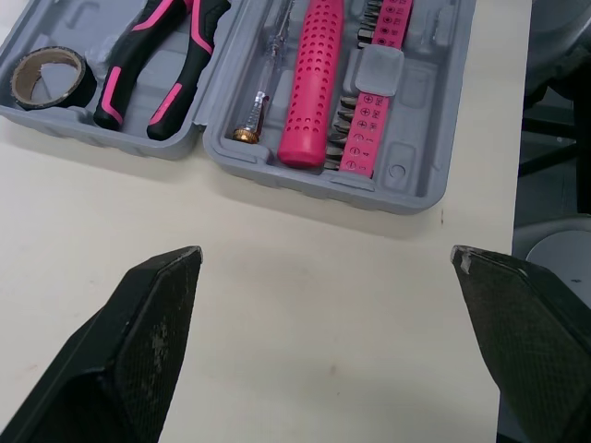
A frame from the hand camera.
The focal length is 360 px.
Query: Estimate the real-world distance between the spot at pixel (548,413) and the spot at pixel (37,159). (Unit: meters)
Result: 0.24 meters
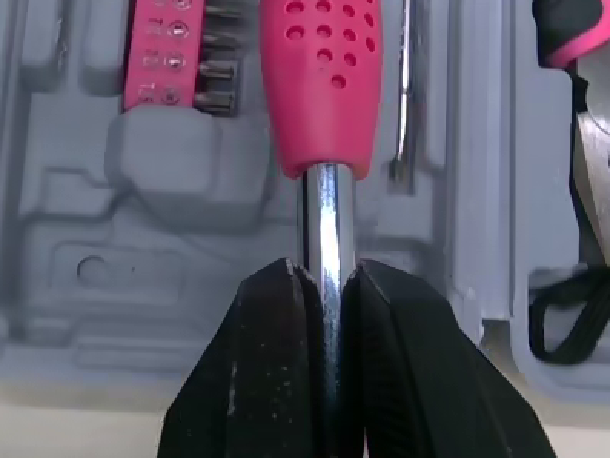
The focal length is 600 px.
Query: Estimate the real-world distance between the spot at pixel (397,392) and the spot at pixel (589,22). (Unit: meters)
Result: 0.13 meters
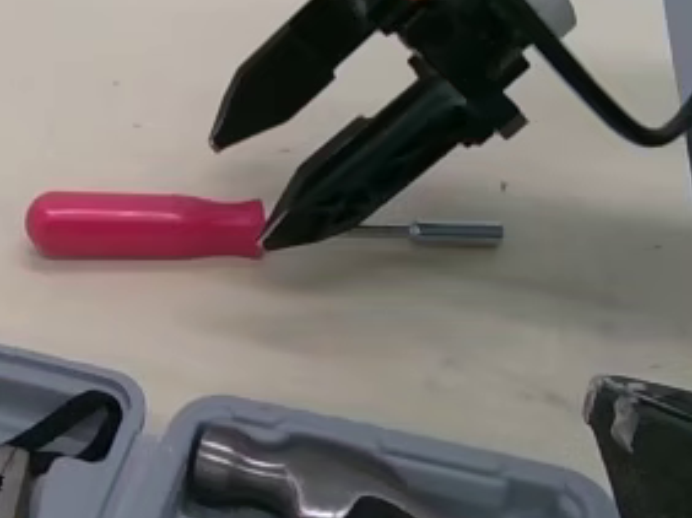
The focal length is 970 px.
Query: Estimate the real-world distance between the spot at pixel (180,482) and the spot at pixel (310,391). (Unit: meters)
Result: 0.06 meters
